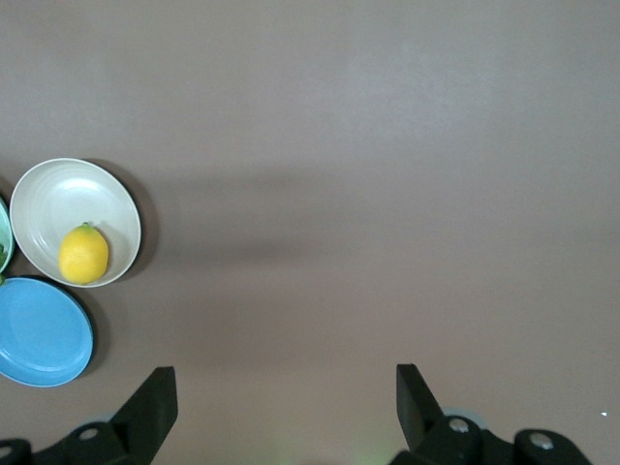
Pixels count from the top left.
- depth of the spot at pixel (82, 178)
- 549 mm
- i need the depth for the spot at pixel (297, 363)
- 612 mm
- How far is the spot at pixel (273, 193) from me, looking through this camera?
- 551 mm
